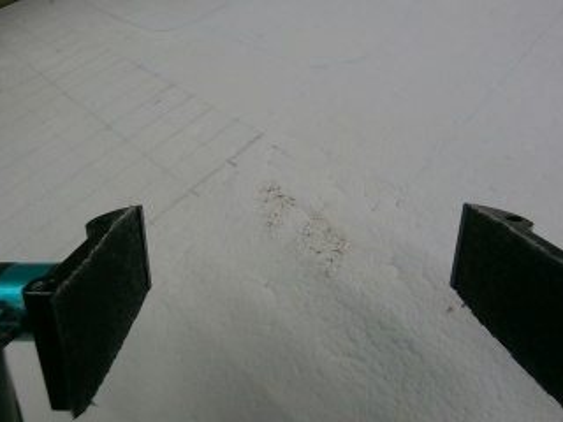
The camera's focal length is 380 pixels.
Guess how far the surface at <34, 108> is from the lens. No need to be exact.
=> I'd say 24 centimetres.
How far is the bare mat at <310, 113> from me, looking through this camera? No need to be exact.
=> The depth is 20 centimetres.
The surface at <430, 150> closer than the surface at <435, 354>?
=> no
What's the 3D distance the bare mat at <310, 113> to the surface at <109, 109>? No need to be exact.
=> roughly 12 centimetres
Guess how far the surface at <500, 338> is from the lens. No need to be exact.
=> It's roughly 9 centimetres from the lens.
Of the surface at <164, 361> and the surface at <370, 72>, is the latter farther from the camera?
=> yes
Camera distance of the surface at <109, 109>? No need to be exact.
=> It's roughly 23 centimetres from the lens.
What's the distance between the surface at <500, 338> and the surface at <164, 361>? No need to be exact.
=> I'd say 10 centimetres.
